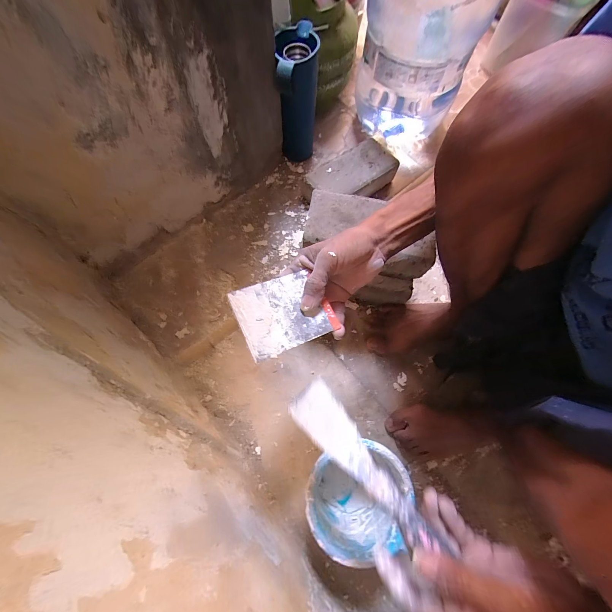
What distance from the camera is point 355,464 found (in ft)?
0.908

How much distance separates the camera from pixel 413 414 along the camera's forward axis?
1.582ft

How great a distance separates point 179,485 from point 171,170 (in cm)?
50.5

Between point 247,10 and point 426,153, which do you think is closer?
point 247,10

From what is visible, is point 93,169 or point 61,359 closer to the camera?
point 61,359

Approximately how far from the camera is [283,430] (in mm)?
505

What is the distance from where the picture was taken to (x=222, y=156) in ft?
1.841

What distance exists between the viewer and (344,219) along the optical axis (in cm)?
43.3

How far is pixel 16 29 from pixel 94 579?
0.491 m

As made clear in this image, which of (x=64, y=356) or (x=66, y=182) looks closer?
(x=64, y=356)

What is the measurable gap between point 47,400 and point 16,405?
30 mm

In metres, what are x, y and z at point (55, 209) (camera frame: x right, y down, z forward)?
(-0.389, -0.150, 0.425)

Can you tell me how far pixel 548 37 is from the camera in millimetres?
690

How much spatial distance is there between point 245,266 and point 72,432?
1.414 feet

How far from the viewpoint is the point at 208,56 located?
1.352 feet

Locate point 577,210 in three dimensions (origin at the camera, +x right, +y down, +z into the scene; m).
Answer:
(0.207, -0.073, 0.209)

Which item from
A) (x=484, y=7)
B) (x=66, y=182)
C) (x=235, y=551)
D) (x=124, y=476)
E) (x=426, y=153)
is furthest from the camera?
(x=426, y=153)

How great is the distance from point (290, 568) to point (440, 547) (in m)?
0.261

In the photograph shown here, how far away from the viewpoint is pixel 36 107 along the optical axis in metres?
0.329

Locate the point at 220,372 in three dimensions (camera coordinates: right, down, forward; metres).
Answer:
(-0.168, 0.131, 0.538)

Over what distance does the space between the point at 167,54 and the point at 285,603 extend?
0.716 m

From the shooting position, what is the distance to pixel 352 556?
35.0cm

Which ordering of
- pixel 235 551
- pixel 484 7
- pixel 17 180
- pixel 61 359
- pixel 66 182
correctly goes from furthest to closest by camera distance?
pixel 484 7 → pixel 66 182 → pixel 17 180 → pixel 235 551 → pixel 61 359
